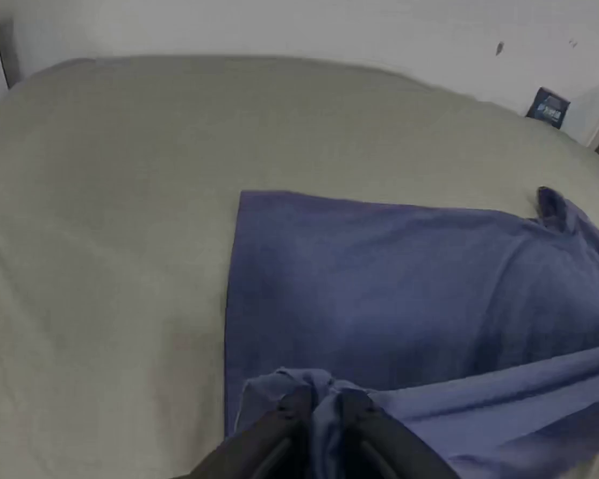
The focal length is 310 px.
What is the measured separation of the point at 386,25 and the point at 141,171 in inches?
30.18

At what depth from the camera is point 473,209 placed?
35.1 centimetres

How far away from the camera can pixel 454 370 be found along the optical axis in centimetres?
21.0

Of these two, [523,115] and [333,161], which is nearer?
[333,161]

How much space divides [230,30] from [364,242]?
0.79m

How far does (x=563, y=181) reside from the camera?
501 millimetres

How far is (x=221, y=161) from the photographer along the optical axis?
362mm

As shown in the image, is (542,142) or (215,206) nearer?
(215,206)

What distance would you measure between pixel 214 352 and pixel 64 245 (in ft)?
0.66

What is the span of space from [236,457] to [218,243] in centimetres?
22.7

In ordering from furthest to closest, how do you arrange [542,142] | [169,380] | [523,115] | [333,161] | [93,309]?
[523,115], [542,142], [333,161], [93,309], [169,380]

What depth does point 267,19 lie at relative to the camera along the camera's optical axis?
27.91 inches

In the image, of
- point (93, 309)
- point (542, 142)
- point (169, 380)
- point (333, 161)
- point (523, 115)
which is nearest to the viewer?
point (169, 380)

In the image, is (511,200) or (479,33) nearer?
(511,200)

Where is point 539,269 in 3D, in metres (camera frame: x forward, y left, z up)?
(0.291, -0.289, -0.031)

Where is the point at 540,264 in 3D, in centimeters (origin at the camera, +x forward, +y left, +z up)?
(29.7, -29.6, -2.5)

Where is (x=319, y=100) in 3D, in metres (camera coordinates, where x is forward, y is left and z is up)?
(0.533, -0.032, 0.260)

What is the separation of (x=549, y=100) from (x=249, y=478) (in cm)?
130.0

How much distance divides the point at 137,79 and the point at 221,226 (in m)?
0.52

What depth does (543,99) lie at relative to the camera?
0.79 m

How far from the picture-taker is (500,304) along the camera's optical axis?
0.835 feet

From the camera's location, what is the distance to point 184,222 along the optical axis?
0.29m

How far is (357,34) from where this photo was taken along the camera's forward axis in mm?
733
